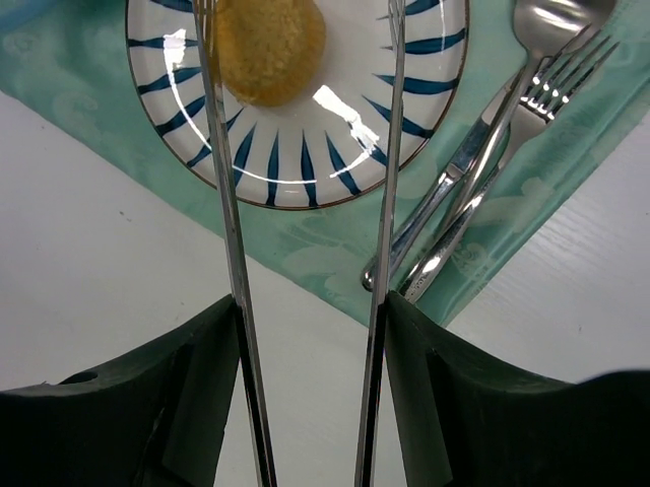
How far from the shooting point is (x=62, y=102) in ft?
0.90

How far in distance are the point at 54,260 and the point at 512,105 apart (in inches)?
13.57

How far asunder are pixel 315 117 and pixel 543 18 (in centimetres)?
13.5

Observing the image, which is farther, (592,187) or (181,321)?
(181,321)

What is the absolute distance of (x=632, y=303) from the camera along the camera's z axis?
25.5 centimetres

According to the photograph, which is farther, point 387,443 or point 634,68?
point 387,443

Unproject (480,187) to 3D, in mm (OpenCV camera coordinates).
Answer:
(93, -36, 243)

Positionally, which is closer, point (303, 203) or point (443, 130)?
point (443, 130)

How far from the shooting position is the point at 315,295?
0.29 metres

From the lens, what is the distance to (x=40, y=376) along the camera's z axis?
34.5 cm

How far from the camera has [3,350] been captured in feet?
1.13

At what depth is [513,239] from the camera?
0.825ft

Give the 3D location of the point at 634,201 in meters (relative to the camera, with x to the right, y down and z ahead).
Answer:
(0.186, -0.027, 0.240)

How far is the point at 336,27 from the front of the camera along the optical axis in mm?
234

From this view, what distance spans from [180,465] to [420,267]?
20.6 centimetres

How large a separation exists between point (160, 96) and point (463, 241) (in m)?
0.22

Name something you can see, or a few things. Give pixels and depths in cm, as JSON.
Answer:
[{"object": "blue-striped plate", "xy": [306, 162], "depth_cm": 25.7}]

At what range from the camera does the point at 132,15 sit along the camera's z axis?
9.61 inches
